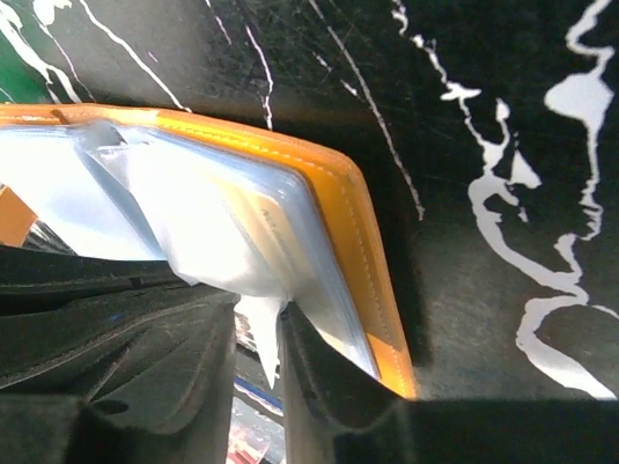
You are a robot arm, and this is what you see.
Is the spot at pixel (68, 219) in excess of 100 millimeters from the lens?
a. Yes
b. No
a. Yes

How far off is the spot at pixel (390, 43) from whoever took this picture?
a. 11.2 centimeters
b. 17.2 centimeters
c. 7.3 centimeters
c. 7.3 centimeters

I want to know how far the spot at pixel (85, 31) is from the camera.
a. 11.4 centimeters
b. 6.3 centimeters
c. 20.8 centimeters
a. 11.4 centimeters

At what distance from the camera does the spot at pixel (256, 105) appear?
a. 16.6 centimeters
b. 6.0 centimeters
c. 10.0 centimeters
c. 10.0 centimeters

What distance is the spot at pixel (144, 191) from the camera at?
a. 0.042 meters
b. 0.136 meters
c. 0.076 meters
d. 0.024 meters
b. 0.136 meters

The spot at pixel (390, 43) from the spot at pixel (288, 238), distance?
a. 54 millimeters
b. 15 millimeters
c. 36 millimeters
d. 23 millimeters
a. 54 millimeters

